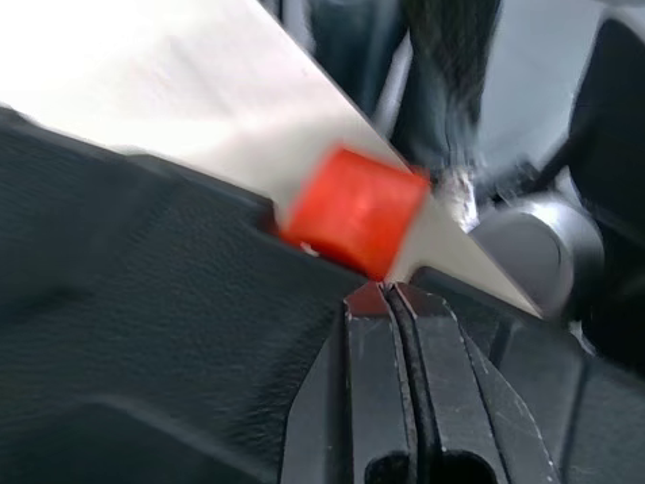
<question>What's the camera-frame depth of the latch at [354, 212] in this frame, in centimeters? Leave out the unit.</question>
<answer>12.2</answer>
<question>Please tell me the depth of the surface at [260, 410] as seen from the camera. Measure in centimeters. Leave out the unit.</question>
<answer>9.6</answer>
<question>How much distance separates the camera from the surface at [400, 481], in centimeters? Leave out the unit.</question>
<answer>5.8</answer>
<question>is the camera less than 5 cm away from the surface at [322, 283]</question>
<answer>no</answer>
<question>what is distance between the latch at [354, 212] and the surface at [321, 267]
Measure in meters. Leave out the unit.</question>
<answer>0.016</answer>
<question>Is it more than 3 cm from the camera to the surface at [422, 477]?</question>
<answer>yes</answer>
